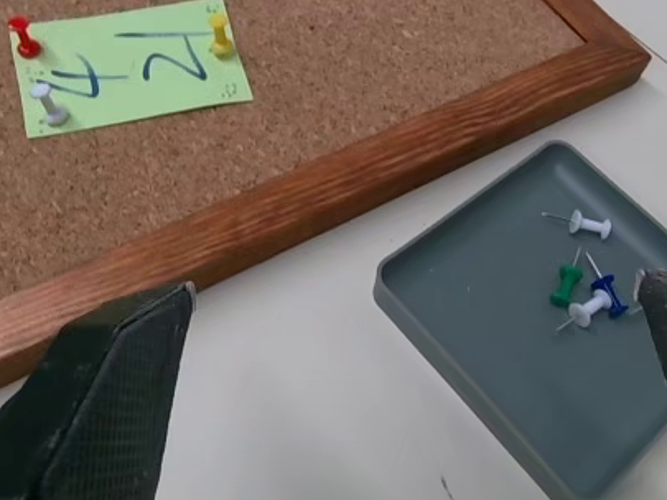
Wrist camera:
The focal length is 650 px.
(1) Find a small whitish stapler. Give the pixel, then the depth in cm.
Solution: not in frame
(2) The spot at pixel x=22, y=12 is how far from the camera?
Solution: approx. 23.7 centimetres
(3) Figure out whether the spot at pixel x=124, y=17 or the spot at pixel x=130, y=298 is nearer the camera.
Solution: the spot at pixel x=130, y=298
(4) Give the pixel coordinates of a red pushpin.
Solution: x=25, y=37
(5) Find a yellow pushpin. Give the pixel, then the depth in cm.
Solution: x=218, y=33, 23.4 centimetres
